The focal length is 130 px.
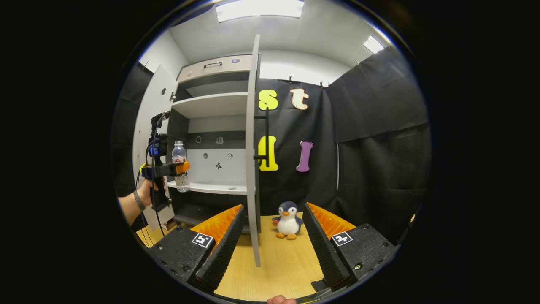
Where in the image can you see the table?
(274, 270)

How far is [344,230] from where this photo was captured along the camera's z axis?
0.256 ft

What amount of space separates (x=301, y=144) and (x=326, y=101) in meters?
0.601

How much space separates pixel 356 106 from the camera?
0.766 metres

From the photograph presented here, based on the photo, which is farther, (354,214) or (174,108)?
(354,214)

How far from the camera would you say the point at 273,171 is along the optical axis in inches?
39.64

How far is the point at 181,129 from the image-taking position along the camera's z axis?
0.603m

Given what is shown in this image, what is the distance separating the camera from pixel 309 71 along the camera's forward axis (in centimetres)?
105.8

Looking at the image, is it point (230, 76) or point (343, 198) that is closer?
point (230, 76)

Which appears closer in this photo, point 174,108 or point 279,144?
point 174,108

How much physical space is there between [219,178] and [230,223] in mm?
665

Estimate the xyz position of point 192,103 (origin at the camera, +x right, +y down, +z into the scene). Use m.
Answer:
(-0.370, -0.315, 0.450)

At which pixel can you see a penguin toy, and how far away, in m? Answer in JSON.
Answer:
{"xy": [288, 220], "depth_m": 0.548}

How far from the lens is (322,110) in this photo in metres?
1.052

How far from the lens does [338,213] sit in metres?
0.993

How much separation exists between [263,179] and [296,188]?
0.975ft

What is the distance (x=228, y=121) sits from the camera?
2.301ft

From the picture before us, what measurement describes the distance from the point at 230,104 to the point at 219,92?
9.04 inches

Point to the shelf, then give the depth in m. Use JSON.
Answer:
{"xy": [210, 187], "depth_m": 0.488}

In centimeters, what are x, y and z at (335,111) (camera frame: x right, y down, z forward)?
(62.4, -55.1, 101.2)
